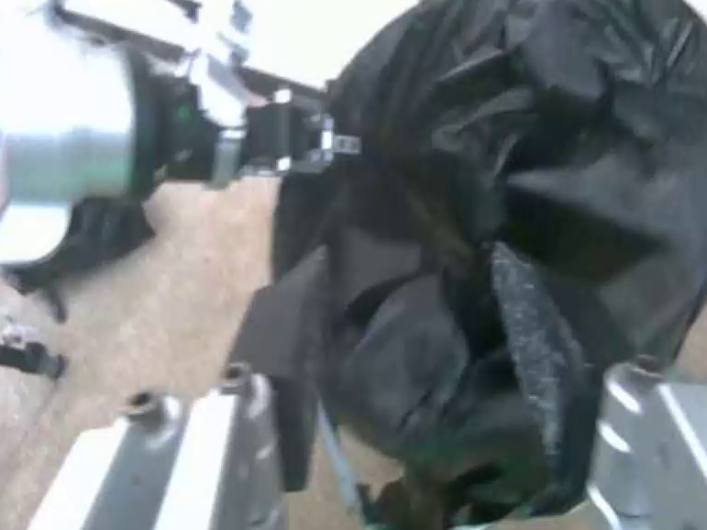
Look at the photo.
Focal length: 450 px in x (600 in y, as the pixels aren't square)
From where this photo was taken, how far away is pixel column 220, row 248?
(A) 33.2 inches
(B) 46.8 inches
(A) 33.2 inches
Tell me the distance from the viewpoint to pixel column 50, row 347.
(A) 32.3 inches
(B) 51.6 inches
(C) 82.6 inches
(A) 32.3 inches
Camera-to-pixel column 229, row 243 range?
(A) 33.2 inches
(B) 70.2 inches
(A) 33.2 inches
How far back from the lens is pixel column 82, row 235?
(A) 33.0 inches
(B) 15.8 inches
(A) 33.0 inches
